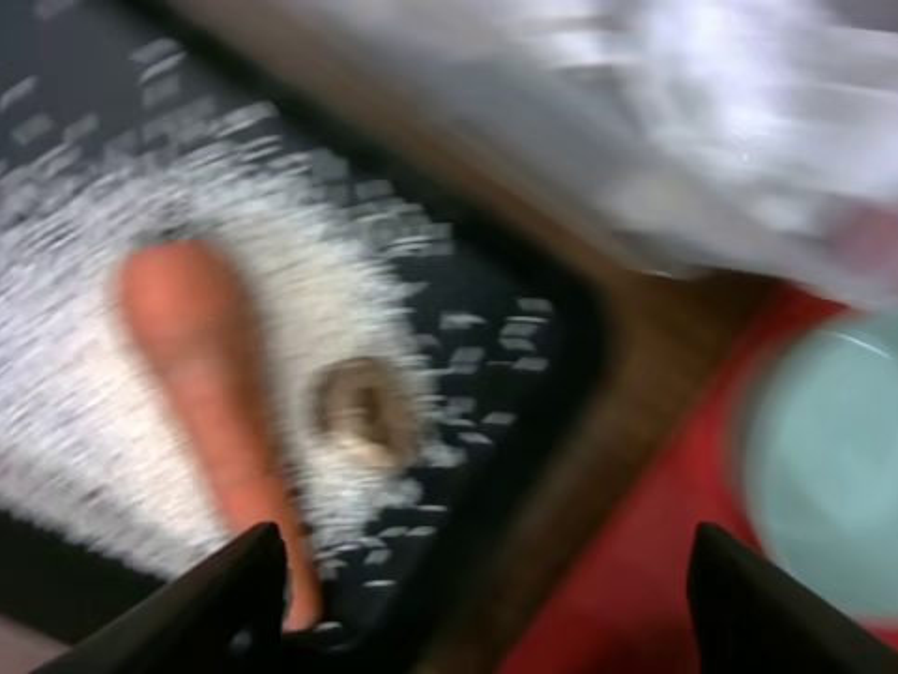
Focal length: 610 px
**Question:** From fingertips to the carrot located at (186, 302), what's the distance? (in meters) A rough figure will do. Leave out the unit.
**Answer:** 0.13

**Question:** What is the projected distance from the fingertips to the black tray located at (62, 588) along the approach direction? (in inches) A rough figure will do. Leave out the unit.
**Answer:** 3

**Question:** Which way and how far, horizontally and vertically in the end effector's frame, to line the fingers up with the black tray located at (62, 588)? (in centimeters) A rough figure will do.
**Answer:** 16 to the left, 11 down

